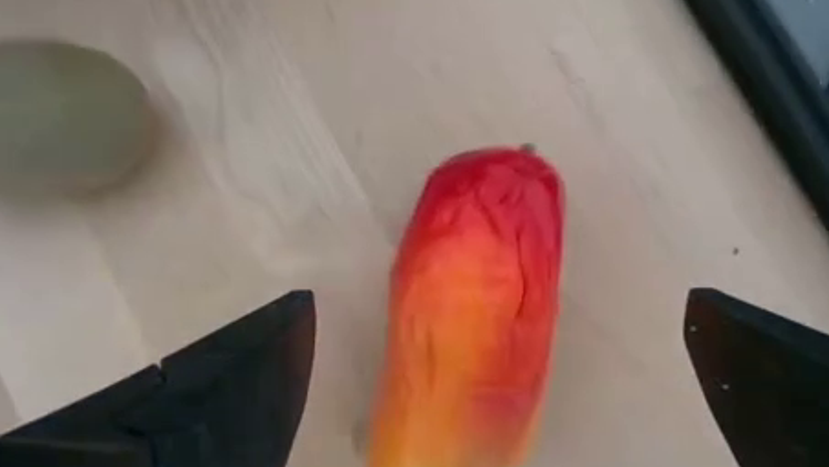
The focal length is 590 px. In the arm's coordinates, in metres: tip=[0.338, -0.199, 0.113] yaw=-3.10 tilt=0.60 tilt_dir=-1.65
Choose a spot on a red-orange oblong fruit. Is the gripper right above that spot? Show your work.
Red-orange oblong fruit: pixel (473, 319)
Going straight down, the gripper lands at: (461, 325)
Gap right in the picture: about 0.004 m
Gap up in the picture: about 0.002 m
Picture right, in the arm's axes = (cos(yaw), sin(yaw)) = (cos(-3.10), sin(-3.10)) = (-0.999, -0.042)
Picture up, in the arm's axes = (-sin(yaw), cos(yaw)) = (0.042, -0.999)
Move = gap right * picture right + gap up * picture up = 0.004 * (-0.999, -0.042) + 0.002 * (0.042, -0.999) = (-0.004, -0.002) m
Goal = tip + move = (0.338, -0.199) + (-0.004, -0.002) = (0.334, -0.201) m
Length of the move = sqrt((-0.004)^2 + (-0.002)^2) = 0.004 m
Lined up (within 0.02 m)? 0.004 < 0.02, so yes
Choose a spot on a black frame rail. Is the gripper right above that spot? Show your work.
Black frame rail: pixel (806, 118)
Going straight down, the gripper lands at: (461, 325)
Gap right in the picture: about 0.144 m
Gap up in the picture: about 0.084 m
Picture right, in the arm's axes = (cos(yaw), sin(yaw)) = (cos(-3.10), sin(-3.10)) = (-0.999, -0.042)
Picture up, in the arm's axes = (-sin(yaw), cos(yaw)) = (0.042, -0.999)
Move = gap right * picture right + gap up * picture up = 0.144 * (-0.999, -0.042) + 0.084 * (0.042, -0.999) = (-0.140, -0.090) m
Goal = tip + move = (0.338, -0.199) + (-0.140, -0.090) = (0.198, -0.289) m
Length of the move = sqrt((-0.140)^2 + (-0.090)^2) = 0.166 m
Lined up (within 0.02 m)? 0.166 >= 0.02, so no
